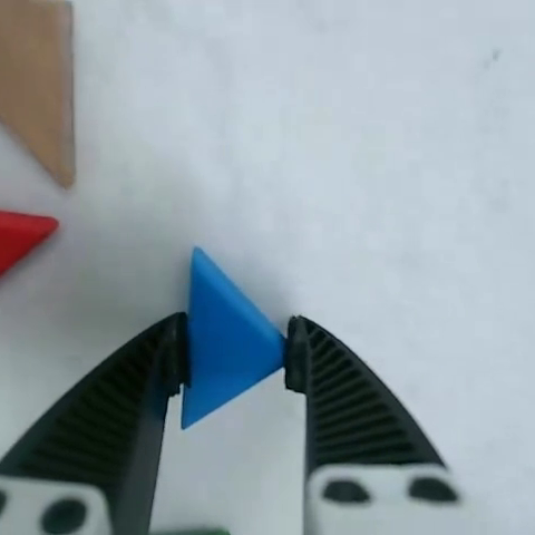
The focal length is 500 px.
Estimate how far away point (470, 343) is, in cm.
11.8
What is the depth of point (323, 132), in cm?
9.9
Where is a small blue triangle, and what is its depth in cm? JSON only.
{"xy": [223, 349], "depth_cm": 11.7}
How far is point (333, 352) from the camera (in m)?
0.108
